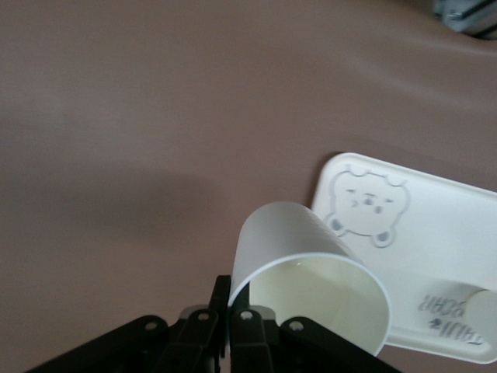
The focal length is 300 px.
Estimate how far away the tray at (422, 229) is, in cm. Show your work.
Physical size ≈ 22.2 cm
Opposite edges: (391, 344), (426, 174)
Apparent size = √((426 - 391)² + (344 - 174)²) = 174 px
Depth = focal length × physical size / apparent size = 300 × 22.2 / 174 = 38.3 cm
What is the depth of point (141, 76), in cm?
33.2
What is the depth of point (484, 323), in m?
0.38
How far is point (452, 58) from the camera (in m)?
0.36
